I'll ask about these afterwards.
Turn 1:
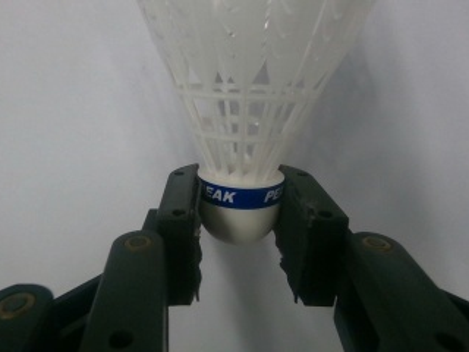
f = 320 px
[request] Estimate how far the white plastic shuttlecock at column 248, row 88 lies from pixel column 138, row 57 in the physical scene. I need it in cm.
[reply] 7.7 centimeters.
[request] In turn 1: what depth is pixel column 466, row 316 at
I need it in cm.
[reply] 6.4 centimeters.
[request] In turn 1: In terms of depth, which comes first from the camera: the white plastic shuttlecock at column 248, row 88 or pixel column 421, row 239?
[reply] The white plastic shuttlecock at column 248, row 88.
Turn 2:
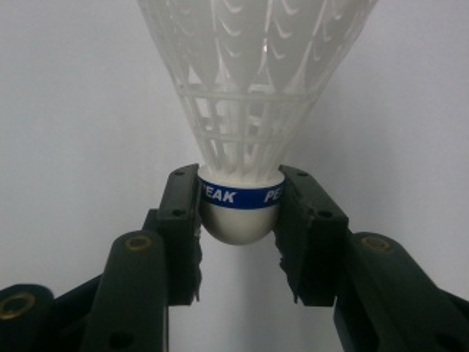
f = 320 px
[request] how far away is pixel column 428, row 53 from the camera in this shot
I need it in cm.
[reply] 20.4 centimeters.
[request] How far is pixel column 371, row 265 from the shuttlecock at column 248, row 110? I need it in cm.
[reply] 3.9 centimeters.
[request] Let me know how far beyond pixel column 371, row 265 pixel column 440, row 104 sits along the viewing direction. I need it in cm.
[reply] 13.9 centimeters.
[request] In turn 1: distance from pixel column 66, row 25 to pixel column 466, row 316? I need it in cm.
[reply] 15.1 centimeters.
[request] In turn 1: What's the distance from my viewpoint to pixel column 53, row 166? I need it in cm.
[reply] 12.4 centimeters.
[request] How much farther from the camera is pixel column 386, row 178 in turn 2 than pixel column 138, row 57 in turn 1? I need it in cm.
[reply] 7.4 centimeters.
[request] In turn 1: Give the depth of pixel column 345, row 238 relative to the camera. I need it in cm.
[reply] 7.3 centimeters.
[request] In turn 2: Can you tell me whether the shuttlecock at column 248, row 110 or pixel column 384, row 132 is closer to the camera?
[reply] The shuttlecock at column 248, row 110.
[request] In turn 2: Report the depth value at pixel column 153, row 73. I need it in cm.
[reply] 18.6 centimeters.
